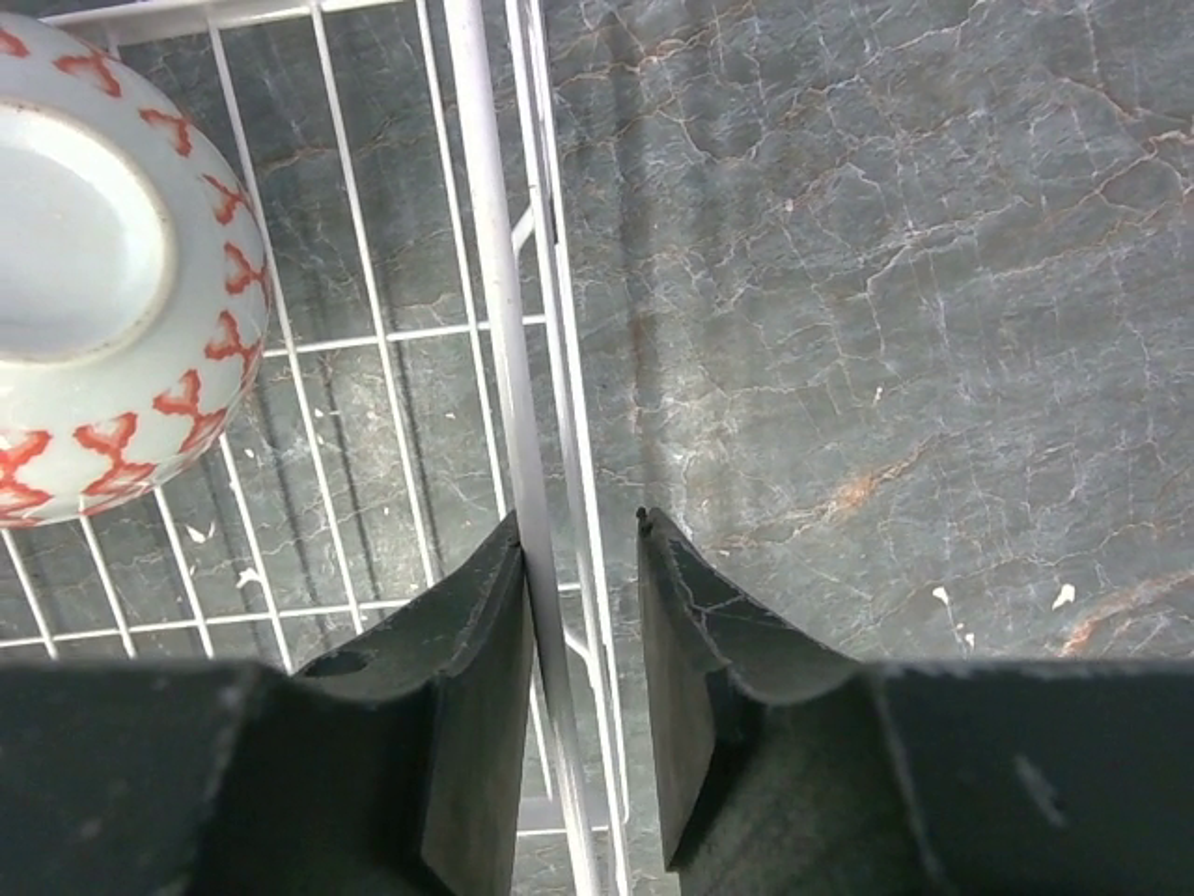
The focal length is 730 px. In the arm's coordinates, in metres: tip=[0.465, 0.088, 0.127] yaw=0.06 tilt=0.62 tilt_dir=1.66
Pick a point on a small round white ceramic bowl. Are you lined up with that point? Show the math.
Small round white ceramic bowl: pixel (135, 280)
Where the gripper would land if lowered straight down: (596, 413)
Offset right in the picture ≈ -0.087 m
Offset up in the picture ≈ 0.049 m
Picture right, in the arm's axes = (cos(yaw), sin(yaw)) = (cos(0.06), sin(0.06)) = (0.998, 0.060)
Picture up, in the arm's axes = (-sin(yaw), cos(yaw)) = (-0.060, 0.998)
Move = offset right × picture right + offset up × picture up = -0.087 × (0.998, 0.060) + 0.049 × (-0.060, 0.998) = (-0.090, 0.044) m
New position = tip + move = (0.465, 0.088) + (-0.090, 0.044) = (0.375, 0.132) m
Distance to move = √((-0.090)² + 0.044²) = 0.100 m
Lined up (within 0.02 m)? 0.100 ≥ 0.02, so no
